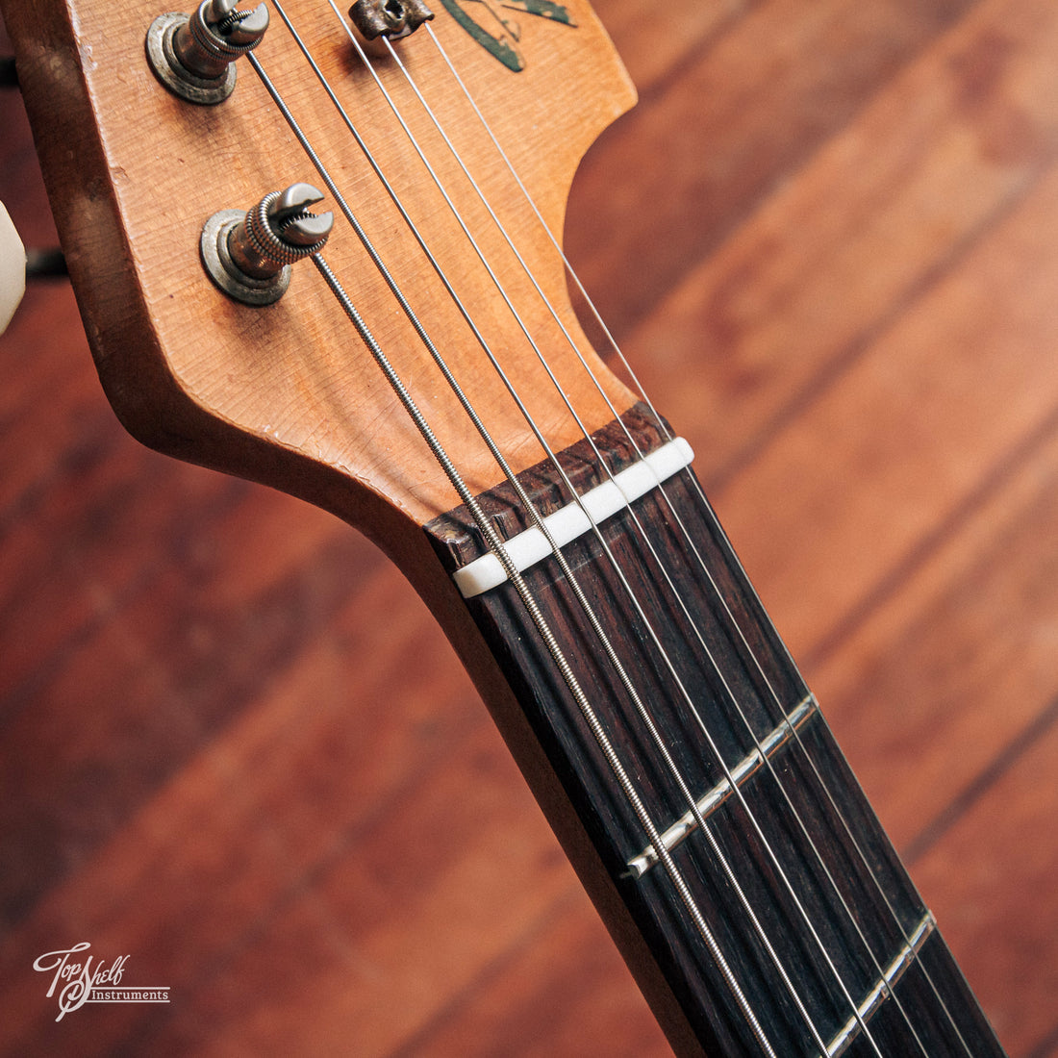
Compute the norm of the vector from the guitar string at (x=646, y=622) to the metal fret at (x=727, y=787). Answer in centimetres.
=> Around 2.3 cm
